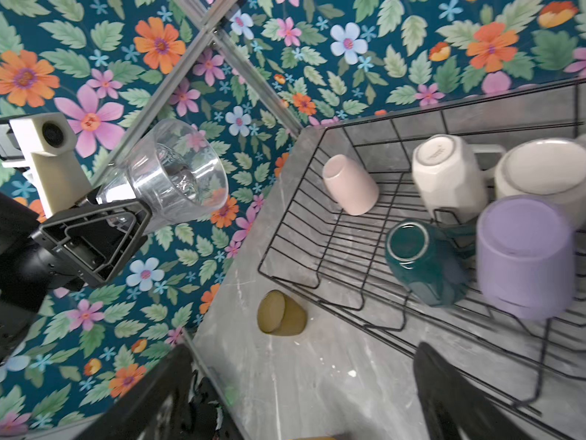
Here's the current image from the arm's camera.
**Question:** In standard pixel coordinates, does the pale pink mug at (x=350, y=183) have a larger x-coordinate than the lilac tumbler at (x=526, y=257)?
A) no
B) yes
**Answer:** A

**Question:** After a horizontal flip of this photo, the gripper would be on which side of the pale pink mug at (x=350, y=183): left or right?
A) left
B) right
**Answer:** B

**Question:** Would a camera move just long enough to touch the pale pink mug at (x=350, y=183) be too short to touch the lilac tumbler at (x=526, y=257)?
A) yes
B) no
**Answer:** B

